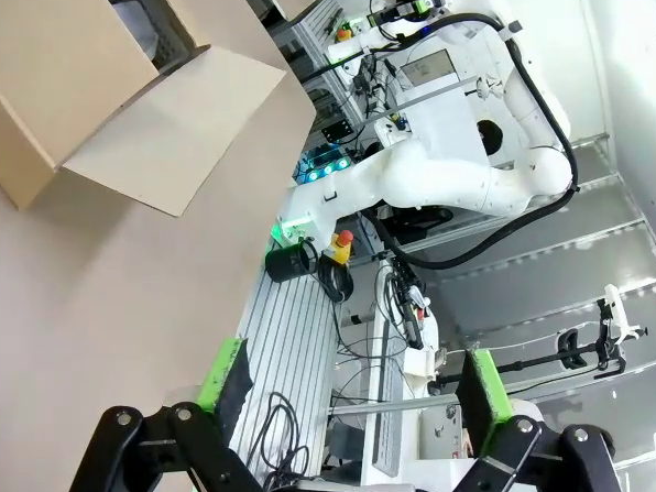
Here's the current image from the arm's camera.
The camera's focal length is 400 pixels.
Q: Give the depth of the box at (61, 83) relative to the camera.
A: ~29.5cm
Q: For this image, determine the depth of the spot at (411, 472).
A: ~104.9cm
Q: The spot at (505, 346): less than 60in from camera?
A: no
